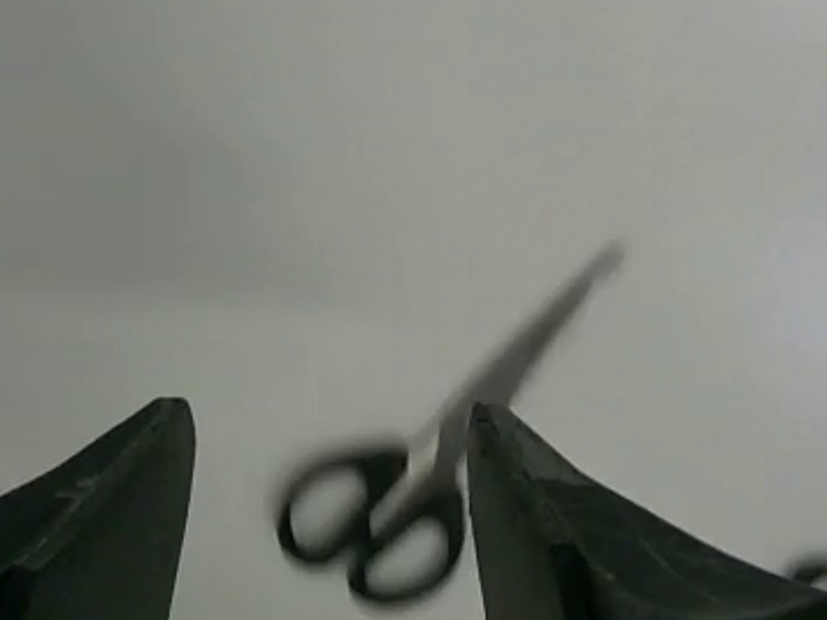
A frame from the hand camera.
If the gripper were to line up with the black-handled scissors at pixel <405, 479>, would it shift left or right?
It's right for the black-handled scissors at pixel <405, 479>.
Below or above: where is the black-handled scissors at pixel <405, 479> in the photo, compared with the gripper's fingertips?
The black-handled scissors at pixel <405, 479> appears below the gripper's fingertips in the photo.
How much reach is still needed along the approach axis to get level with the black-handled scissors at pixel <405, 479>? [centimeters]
7 cm or so.
